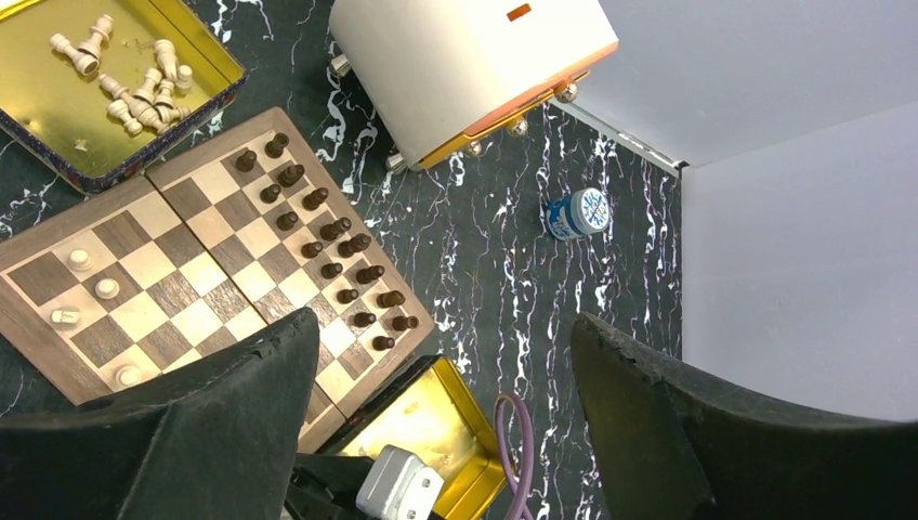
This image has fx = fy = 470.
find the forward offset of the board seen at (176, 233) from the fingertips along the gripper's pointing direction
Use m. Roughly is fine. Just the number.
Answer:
0.19
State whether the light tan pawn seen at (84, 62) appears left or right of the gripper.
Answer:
left
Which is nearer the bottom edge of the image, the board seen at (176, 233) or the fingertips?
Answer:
the fingertips
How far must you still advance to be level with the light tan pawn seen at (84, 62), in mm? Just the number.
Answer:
293
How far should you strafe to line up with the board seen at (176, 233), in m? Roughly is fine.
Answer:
left by 0.23
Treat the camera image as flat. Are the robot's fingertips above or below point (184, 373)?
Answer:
above
